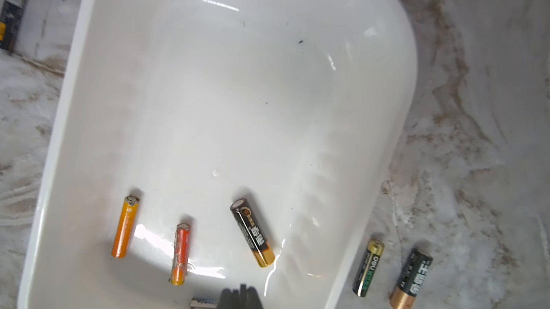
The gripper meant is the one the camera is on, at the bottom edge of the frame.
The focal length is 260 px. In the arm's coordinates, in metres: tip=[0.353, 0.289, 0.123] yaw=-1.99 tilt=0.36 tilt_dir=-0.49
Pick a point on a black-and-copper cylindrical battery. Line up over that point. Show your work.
Black-and-copper cylindrical battery: pixel (375, 248)
Spot straight below the gripper: (238, 208)
Gap right in the image ≈ 0.108 m
Gap up in the image ≈ -0.032 m
Image right, in the arm's axes = (cos(yaw), sin(yaw)) = (cos(-1.99), sin(-1.99)) = (-0.407, -0.913)
Image up, in the arm's axes = (-sin(yaw), cos(yaw)) = (0.913, -0.407)
Move = gap right * image right + gap up * image up = 0.108 * (-0.407, -0.913) + (-0.032) * (0.913, -0.407) = (-0.073, -0.086) m
New position = tip + move = (0.353, 0.289) + (-0.073, -0.086) = (0.280, 0.203) m
Distance to move = sqrt((-0.073)^2 + (-0.086)^2) = 0.113 m
Already lined up (within 0.02 m)? 0.113 >= 0.02, so no
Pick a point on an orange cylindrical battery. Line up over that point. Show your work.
Orange cylindrical battery: pixel (126, 224)
Spot straight below the gripper: (238, 208)
Gap right in the image ≈ -0.081 m
Gap up in the image ≈ -0.010 m
Image right, in the arm's axes = (cos(yaw), sin(yaw)) = (cos(-1.99), sin(-1.99)) = (-0.407, -0.913)
Image up, in the arm's axes = (-sin(yaw), cos(yaw)) = (0.913, -0.407)
Move = gap right * image right + gap up * image up = -0.081 * (-0.407, -0.913) + (-0.010) * (0.913, -0.407) = (0.024, 0.078) m
New position = tip + move = (0.353, 0.289) + (0.024, 0.078) = (0.377, 0.367) m
Distance to move = sqrt(0.024^2 + 0.078^2) = 0.082 m
Already lined up (within 0.02 m)? 0.082 >= 0.02, so no
